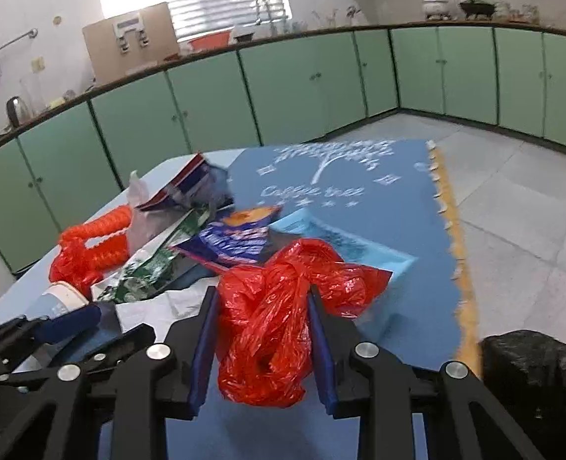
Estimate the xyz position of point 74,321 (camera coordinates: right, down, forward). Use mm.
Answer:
(-159, 73, 188)

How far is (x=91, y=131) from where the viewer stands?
51.06 inches

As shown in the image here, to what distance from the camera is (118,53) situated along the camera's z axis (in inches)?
53.93

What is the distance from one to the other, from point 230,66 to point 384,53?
4.455ft

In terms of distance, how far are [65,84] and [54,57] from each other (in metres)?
0.223

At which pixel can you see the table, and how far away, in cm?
(361,185), 37.0 cm

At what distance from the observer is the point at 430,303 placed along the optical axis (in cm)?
20.4

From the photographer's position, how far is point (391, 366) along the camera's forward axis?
72mm

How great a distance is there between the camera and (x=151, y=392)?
2.47 inches

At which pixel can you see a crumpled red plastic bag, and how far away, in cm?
(281, 324), 11.0 cm

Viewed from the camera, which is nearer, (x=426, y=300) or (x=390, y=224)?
(x=426, y=300)

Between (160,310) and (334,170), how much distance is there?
0.299 meters

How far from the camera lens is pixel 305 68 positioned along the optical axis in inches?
70.78

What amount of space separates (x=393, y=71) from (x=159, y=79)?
6.197ft

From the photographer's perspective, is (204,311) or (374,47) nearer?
(204,311)

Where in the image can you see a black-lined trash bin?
(549, 404)

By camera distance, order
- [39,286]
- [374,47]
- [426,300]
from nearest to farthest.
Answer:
[426,300]
[39,286]
[374,47]

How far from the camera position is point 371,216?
312 millimetres

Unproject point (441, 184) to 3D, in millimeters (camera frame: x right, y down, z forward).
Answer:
(208, -57, 358)

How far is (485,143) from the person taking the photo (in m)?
1.603
